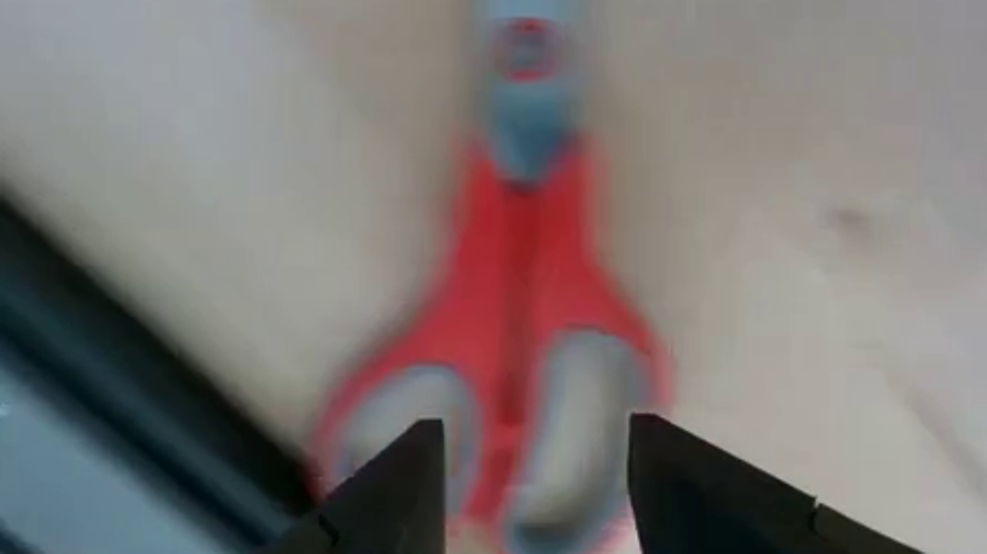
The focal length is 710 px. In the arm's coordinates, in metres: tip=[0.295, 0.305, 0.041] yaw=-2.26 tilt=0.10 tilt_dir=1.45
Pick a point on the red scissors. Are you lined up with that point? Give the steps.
Red scissors: pixel (526, 311)
Spot straight below the gripper: (531, 334)
Offset right in the picture: about -0.002 m
Offset up in the picture: about 0.005 m
Picture right, in the arm's axes = (cos(yaw), sin(yaw)) = (cos(-2.26), sin(-2.26)) = (-0.636, -0.772)
Picture up, in the arm's axes = (-sin(yaw), cos(yaw)) = (0.772, -0.636)
Move = offset right * picture right + offset up * picture up = -0.002 * (-0.636, -0.772) + 0.005 * (0.772, -0.636) = (0.005, -0.002) m
Goal = tip + move = (0.295, 0.305) + (0.005, -0.002) = (0.300, 0.303) m
Distance to move = sqrt(0.005^2 + (-0.002)^2) = 0.005 m
Lined up (within 0.02 m)? 0.005 < 0.02, so yes
